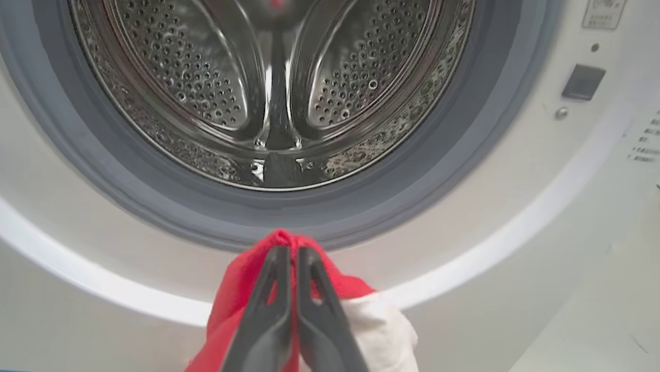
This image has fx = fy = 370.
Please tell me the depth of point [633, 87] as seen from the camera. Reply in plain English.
Seen from the camera, point [633, 87] lies at a depth of 238 mm.

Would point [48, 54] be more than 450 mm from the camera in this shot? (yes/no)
no

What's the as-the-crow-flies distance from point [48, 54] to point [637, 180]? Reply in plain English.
The vector from point [48, 54] to point [637, 180] has a length of 374 mm.

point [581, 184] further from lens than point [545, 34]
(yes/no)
yes

